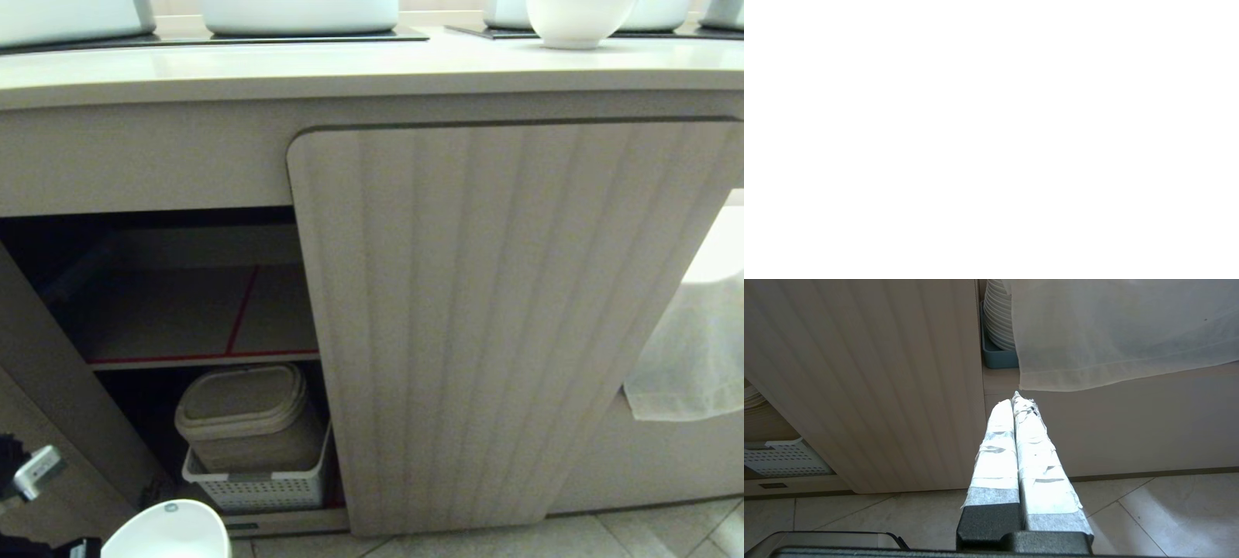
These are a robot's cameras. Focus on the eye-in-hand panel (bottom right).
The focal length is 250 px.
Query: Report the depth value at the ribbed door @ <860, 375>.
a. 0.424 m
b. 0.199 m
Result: a
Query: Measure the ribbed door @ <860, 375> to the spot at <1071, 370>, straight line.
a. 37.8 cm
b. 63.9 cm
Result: a
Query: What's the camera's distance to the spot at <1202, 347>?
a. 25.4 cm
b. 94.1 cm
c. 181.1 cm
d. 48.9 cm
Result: d
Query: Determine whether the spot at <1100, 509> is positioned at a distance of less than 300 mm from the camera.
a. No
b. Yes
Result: a
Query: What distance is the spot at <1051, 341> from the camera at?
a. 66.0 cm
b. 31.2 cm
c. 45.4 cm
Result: c
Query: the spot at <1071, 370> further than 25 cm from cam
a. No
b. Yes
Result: b
